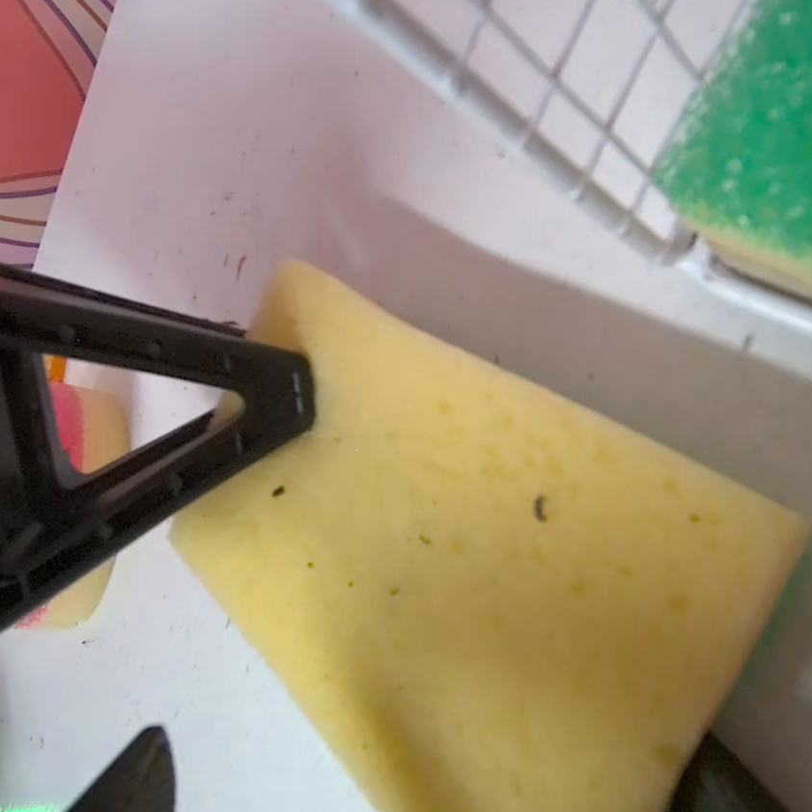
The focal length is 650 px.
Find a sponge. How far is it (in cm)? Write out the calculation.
Pixel: (474, 567)
Endpoints: (356, 783), (555, 393)
Size in pixels = √((555 − 356)² + (783 − 393)²) = 438 px
Actual size ≈ 7.8 cm
Depth = focal length × actual size / size in pixels = 650 × 7.8 / 438 = 11.6 cm
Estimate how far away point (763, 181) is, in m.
0.08
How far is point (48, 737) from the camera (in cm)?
28.7
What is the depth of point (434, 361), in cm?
13.4
